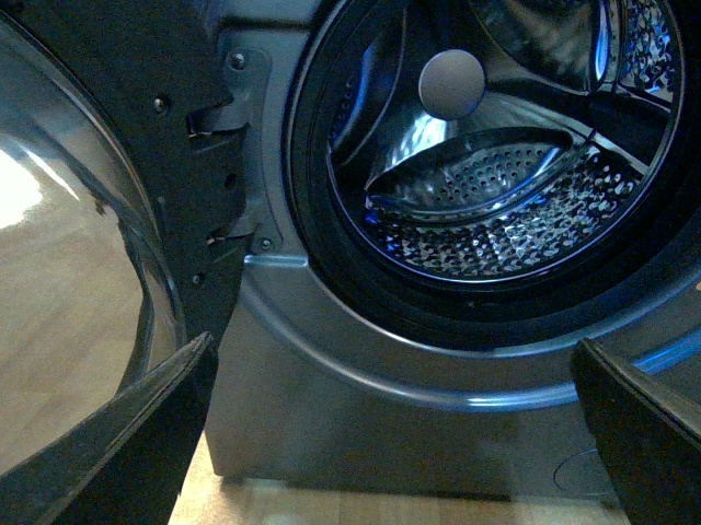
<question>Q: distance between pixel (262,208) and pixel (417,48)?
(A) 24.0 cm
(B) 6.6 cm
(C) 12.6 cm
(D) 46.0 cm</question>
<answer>D</answer>
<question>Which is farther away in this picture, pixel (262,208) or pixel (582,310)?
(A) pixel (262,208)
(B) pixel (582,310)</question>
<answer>B</answer>
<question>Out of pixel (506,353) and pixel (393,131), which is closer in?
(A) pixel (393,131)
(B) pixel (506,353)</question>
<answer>B</answer>
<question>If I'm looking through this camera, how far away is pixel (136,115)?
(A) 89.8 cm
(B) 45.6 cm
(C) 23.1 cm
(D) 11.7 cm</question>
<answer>C</answer>
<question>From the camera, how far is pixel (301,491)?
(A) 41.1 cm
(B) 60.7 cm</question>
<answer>B</answer>
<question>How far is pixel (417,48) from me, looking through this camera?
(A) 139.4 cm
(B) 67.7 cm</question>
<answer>B</answer>
